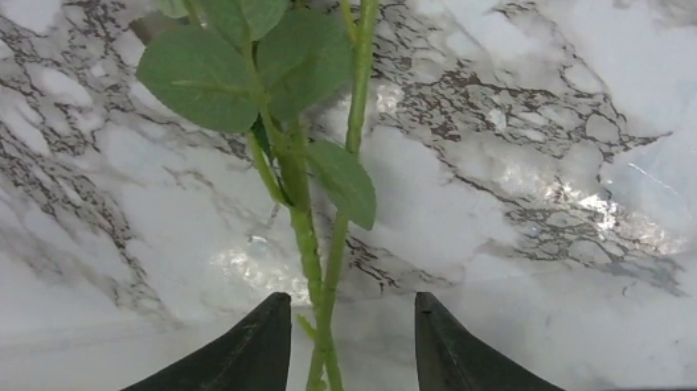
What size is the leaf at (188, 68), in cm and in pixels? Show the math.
Physical size ~ 3.6 cm
Opposite edges: (151, 43), (256, 114)
Size in pixels = sqrt((256 - 151)**2 + (114 - 43)**2) = 127 px
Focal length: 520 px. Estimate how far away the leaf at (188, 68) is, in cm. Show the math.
Distance = focal length * physical size / size in pixels = 520 * 3.6 / 127 = 14.7 cm
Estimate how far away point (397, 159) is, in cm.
18.5
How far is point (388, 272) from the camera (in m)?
0.194
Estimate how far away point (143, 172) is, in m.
0.193
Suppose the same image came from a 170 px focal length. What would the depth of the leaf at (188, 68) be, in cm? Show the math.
Distance = focal length * physical size / size in pixels = 170 * 3.6 / 127 = 4.8 cm
